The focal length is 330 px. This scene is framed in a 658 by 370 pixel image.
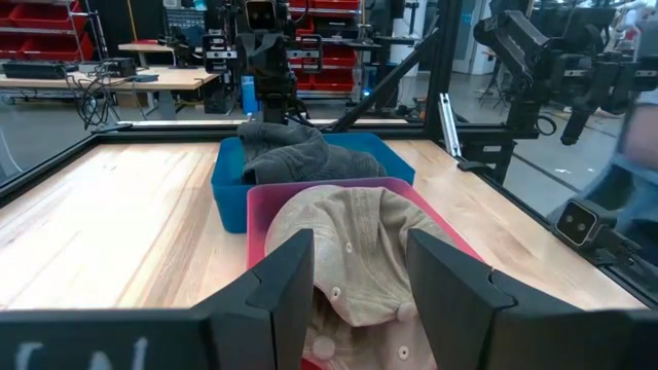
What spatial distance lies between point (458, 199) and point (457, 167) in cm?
14.1

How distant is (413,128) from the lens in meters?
0.814

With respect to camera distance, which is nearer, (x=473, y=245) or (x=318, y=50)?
(x=473, y=245)

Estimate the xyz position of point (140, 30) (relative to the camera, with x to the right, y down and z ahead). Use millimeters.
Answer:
(-2541, -2095, 4376)

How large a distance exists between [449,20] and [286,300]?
772 millimetres

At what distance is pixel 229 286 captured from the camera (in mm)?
69

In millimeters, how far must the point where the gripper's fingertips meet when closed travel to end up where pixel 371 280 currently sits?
146

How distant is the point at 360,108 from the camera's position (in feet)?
2.474

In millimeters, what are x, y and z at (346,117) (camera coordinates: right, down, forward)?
(35, -160, 758)

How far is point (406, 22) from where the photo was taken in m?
4.481

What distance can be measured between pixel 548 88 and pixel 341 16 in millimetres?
4433

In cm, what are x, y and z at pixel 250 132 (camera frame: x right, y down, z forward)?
(-11.9, -8.2, 48.6)

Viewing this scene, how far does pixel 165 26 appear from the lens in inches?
173.43

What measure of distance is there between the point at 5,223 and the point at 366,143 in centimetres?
50.1

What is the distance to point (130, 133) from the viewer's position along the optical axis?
71.7 cm

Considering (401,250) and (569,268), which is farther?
(569,268)

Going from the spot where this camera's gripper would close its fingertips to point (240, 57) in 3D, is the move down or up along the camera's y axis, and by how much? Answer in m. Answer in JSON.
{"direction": "up", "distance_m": 0.217}

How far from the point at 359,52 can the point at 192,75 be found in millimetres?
2973

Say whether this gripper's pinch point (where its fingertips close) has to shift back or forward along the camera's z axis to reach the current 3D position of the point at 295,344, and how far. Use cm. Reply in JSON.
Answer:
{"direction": "back", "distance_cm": 3.2}

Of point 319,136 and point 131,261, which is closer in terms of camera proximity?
point 131,261

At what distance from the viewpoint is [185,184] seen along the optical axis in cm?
53.1

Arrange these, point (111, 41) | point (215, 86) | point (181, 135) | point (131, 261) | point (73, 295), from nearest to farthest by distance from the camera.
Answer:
point (73, 295) → point (131, 261) → point (181, 135) → point (215, 86) → point (111, 41)

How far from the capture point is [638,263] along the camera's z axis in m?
0.360

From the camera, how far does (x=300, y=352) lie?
3.28 inches

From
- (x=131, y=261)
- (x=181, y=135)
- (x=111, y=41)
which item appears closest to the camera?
(x=131, y=261)

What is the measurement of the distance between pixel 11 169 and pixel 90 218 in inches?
113.45

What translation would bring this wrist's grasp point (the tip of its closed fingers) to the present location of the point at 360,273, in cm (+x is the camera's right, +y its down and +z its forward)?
(1.1, 4.4, 13.6)
